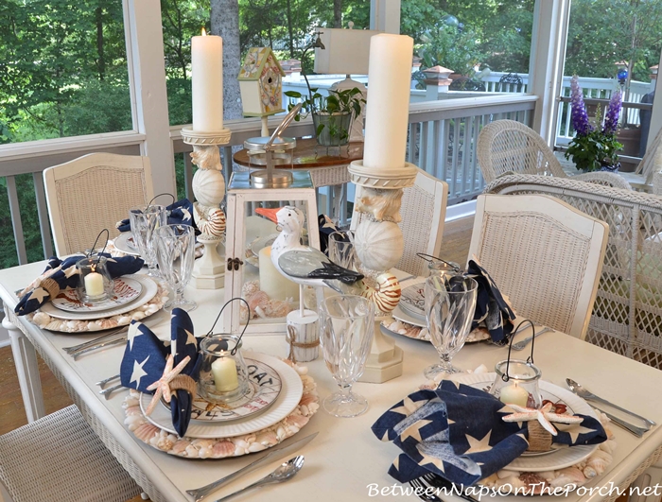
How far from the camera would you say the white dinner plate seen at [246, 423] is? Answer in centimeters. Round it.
The depth is 150 cm.

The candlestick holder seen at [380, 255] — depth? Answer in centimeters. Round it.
Depth: 167 cm.

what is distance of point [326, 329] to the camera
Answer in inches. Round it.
Around 60 in.

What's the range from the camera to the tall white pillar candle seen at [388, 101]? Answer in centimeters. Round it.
161 cm or so.

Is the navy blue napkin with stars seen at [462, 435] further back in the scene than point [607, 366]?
No.

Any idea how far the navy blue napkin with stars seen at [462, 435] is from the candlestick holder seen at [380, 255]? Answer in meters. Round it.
Around 0.39 m.

